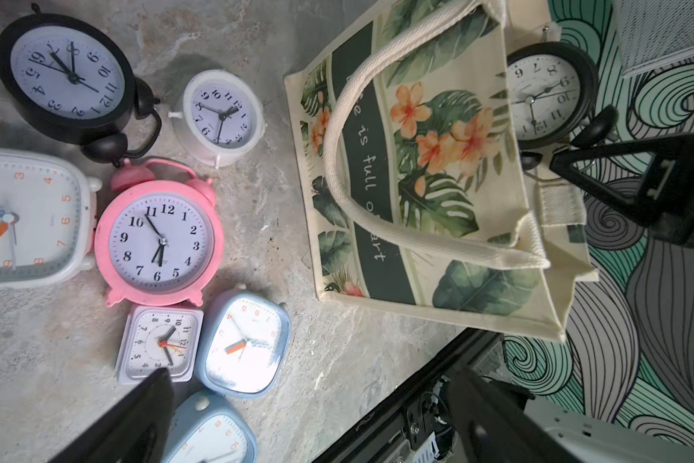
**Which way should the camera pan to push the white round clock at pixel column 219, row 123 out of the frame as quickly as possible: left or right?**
right

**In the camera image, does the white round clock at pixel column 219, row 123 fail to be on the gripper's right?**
yes

